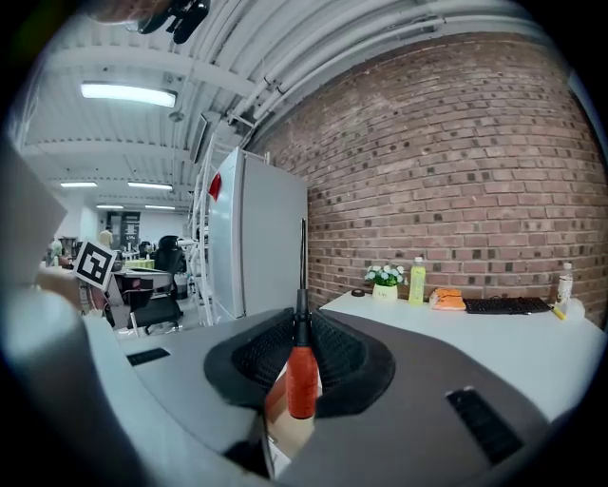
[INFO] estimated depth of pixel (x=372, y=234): 760 millimetres.
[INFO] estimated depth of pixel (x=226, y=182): 666 millimetres.
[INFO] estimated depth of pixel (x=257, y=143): 1757 millimetres.
